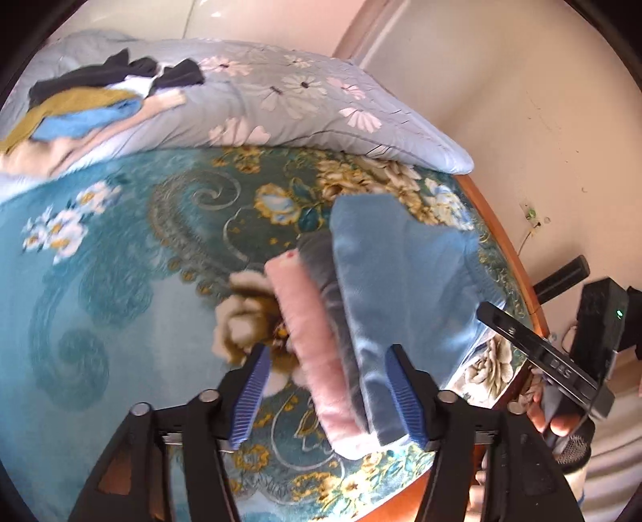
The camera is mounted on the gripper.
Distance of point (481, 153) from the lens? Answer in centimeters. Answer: 146.8 cm
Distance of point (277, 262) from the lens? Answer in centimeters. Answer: 29.9 cm
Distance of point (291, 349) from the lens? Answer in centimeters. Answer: 28.6 cm
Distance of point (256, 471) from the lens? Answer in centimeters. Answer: 20.5 cm
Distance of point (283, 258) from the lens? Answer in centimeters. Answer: 29.8 cm
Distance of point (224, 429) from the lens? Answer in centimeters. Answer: 6.6 cm
